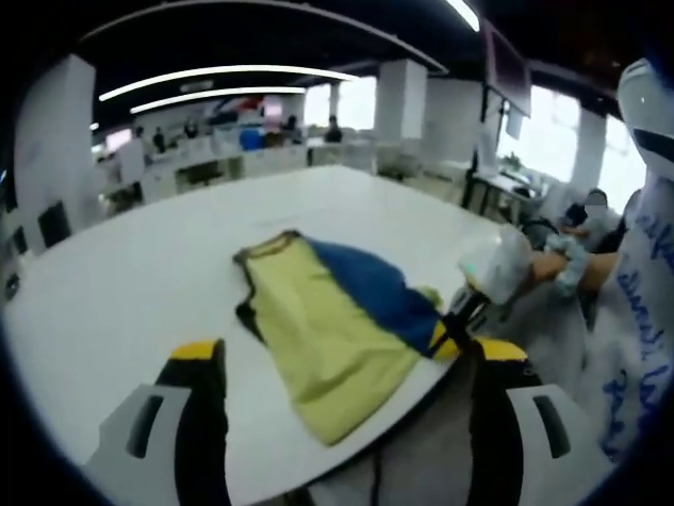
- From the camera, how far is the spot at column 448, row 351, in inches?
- 10.2 in
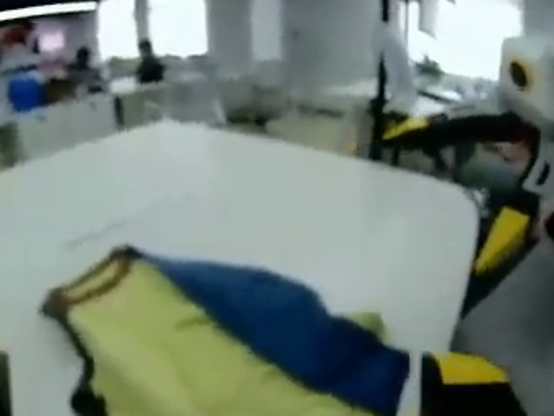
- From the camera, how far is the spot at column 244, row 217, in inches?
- 25.2 in
